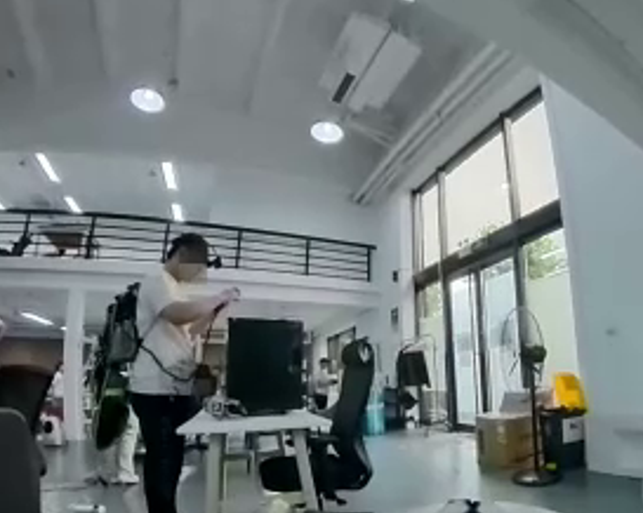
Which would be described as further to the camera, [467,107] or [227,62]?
[227,62]

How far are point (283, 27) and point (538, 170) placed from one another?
12.727 feet

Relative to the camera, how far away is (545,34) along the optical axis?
4.044ft

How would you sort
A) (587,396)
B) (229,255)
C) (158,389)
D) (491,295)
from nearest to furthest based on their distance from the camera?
1. (158,389)
2. (587,396)
3. (491,295)
4. (229,255)

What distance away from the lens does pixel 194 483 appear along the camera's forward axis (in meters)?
2.696

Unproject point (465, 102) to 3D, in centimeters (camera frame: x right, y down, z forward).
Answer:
(183.1, -223.2, 460.3)

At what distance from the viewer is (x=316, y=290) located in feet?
21.048

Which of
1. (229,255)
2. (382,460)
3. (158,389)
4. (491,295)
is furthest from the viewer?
(229,255)

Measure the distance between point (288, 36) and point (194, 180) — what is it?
3.338m

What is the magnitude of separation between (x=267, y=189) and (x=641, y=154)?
19.893ft

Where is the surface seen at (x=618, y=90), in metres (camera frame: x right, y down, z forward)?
(1.416, -0.971, 1.369)

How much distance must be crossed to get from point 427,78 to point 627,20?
429.2 cm

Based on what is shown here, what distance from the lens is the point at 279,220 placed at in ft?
22.804

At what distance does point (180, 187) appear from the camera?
7.388 meters

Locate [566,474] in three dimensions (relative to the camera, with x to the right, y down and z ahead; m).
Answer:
(1.769, 1.667, 1.899)

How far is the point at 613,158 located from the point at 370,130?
421.8 cm

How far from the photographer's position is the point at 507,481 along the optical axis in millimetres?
2052

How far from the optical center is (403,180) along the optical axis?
6452 mm

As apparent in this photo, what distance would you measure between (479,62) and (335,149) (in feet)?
11.197

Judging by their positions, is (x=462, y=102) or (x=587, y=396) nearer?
(x=587, y=396)

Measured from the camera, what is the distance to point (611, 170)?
2.356 m

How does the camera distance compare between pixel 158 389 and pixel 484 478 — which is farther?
pixel 484 478

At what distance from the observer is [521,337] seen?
331.2cm
